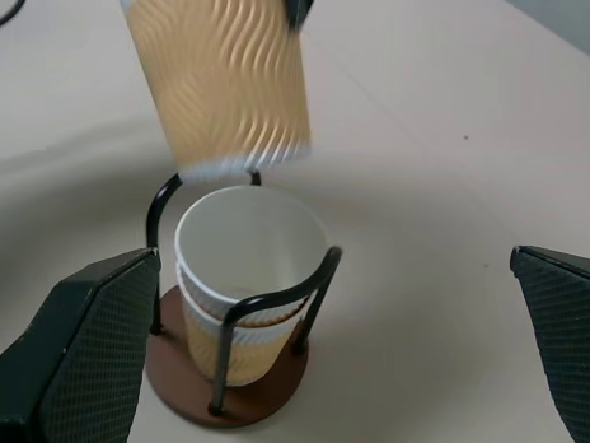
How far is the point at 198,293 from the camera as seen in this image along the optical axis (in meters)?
0.22

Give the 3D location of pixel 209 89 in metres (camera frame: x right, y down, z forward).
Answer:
(-0.033, -0.050, 0.190)

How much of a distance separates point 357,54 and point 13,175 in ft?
1.26

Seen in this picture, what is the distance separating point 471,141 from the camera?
503 mm

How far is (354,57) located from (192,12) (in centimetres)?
41.4

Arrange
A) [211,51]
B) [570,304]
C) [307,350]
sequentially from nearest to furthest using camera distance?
[570,304] → [211,51] → [307,350]

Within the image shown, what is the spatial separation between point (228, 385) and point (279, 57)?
0.606ft

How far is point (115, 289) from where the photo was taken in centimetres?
7.9

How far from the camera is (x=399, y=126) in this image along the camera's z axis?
0.50 m

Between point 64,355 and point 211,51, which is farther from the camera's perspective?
point 211,51

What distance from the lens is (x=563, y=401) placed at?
87 millimetres

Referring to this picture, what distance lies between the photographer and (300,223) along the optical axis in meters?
0.25

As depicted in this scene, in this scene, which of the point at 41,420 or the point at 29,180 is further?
the point at 29,180

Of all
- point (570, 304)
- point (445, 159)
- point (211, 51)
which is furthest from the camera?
point (445, 159)

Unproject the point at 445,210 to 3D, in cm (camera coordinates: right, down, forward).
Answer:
(12.9, -0.9, 43.1)

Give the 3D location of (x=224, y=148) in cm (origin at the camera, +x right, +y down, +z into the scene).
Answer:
(-2.7, -2.8, 19.3)

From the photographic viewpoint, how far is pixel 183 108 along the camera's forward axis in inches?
7.68

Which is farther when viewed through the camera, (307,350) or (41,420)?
(307,350)

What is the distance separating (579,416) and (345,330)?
0.26 metres

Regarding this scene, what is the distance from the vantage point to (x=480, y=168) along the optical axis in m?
0.48

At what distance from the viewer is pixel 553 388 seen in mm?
90

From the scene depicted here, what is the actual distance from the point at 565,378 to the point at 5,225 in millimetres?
366

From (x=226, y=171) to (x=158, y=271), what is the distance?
0.310 feet
